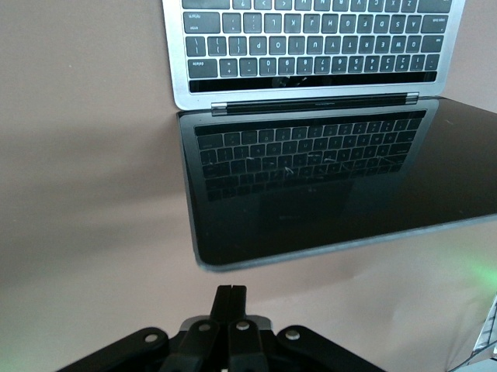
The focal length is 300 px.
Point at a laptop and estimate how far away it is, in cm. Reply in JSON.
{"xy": [300, 94], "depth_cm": 30.4}
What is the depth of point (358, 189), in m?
0.160
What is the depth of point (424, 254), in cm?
46.2
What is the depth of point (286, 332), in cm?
10.9
